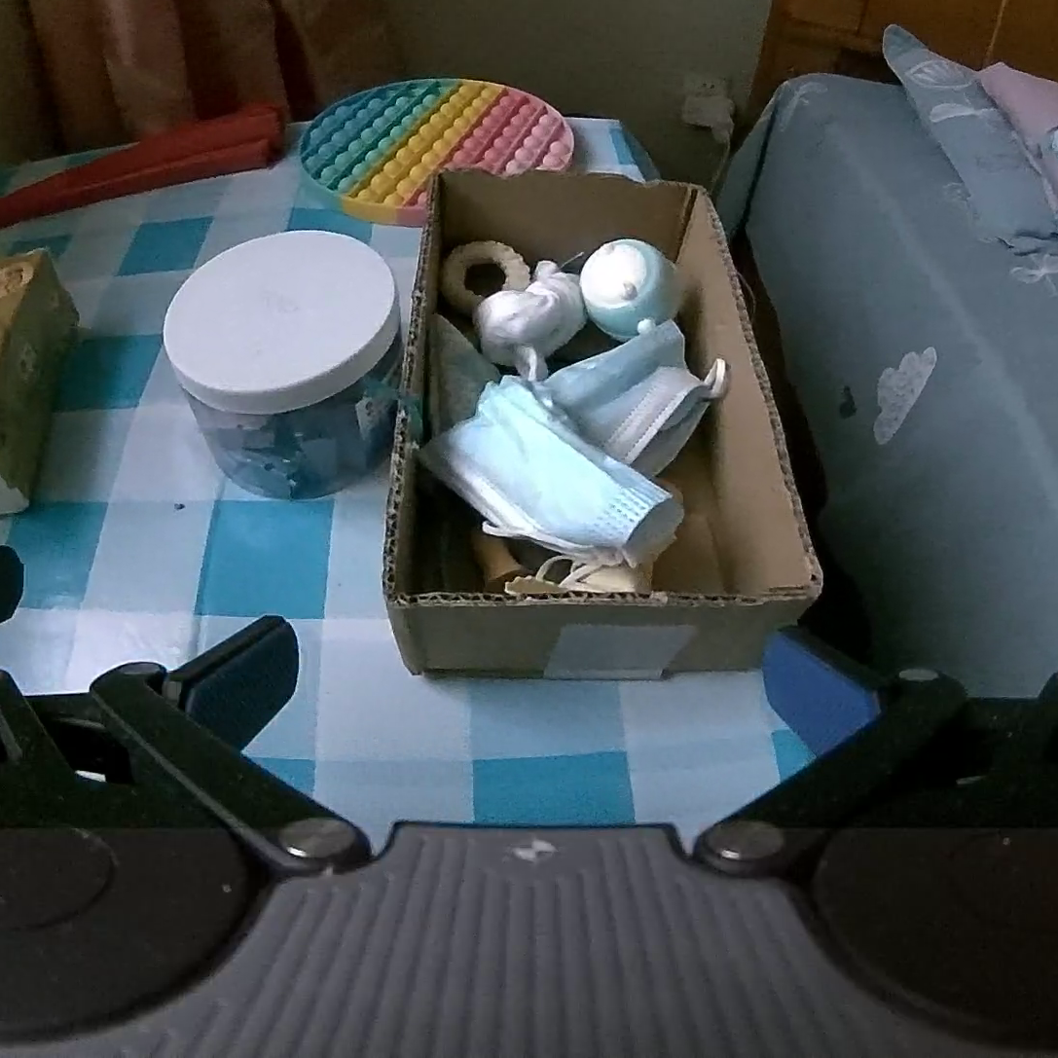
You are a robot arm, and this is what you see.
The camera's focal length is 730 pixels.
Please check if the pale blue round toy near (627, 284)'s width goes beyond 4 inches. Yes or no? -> no
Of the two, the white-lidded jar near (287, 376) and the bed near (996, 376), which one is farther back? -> the bed
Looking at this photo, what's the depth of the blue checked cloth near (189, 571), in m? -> 0.268 metres
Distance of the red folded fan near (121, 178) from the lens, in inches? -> 16.6 inches
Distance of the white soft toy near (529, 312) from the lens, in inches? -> 11.6 inches
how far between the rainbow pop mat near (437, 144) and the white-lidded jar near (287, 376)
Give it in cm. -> 27.9 centimetres
